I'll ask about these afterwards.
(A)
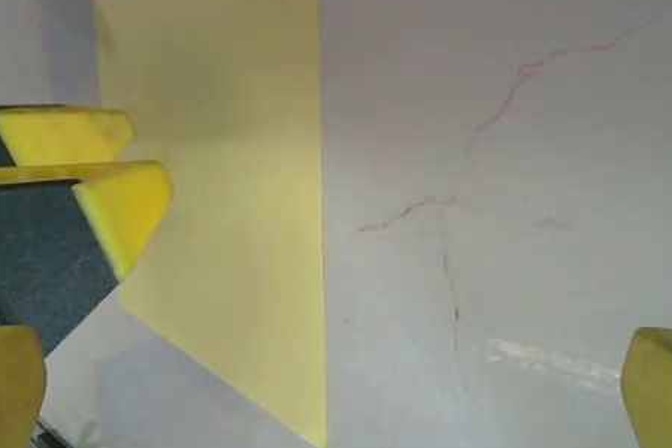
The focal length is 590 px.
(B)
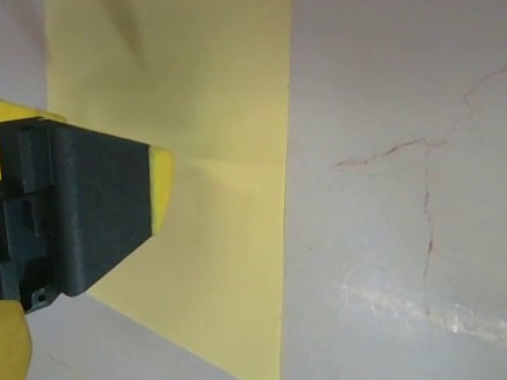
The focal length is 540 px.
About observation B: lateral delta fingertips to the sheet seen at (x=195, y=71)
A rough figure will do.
Left 4 cm.
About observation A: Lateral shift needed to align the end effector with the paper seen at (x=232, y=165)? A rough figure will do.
Left 4 cm.
